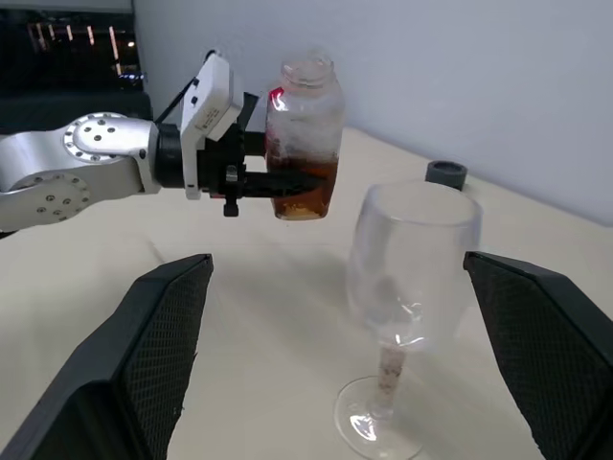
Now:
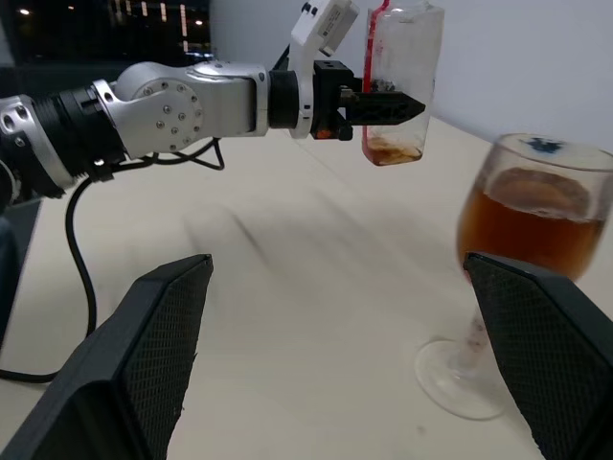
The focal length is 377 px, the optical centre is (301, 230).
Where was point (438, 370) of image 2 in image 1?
[357, 414]
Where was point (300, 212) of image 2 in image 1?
[224, 252]
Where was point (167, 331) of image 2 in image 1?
on the gripper
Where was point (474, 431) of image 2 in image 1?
out of view
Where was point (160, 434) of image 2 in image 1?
on the gripper
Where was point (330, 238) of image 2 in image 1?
[254, 277]
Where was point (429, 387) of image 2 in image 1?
[347, 435]
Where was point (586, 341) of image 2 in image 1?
on the gripper
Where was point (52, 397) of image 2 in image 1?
on the gripper
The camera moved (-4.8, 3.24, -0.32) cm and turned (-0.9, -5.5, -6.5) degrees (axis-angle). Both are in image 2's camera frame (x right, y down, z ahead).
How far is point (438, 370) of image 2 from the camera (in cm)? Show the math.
In image 1: (357, 414)
Lens distortion: small
Without the rotation = (357, 414) rotated by (0.9, 5.5, 6.5) degrees = (373, 417)
Disparity in x = 373 - 438 = -65 px
Pixels from centre = 373 - 301 = 72 px
Depth = (focal length * move right - pixels from centre * move ahead) / disparity = (377 * (-4.8) - 72 * (-0.32)) / (-65) = (-1809.6 - (-23.04)) / (-65) = -1786.56 / (-65) = 27.5 cm
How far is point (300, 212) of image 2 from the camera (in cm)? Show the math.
In image 1: (224, 252)
Lens distortion: small
Without the rotation = (224, 252) rotated by (0.9, 5.5, 6.5) degrees = (259, 239)
Disparity in x = 259 - 300 = -41 px
Pixels from centre = 259 - 301 = -42 px
Depth = (focal length * move right - pixels from centre * move ahead) / disparity = (377 * (-4.8) - (-42) * (-0.32)) / (-41) = (-1809.6 - 13.44) / (-41) = -1823.04 / (-41) = 44.5 cm
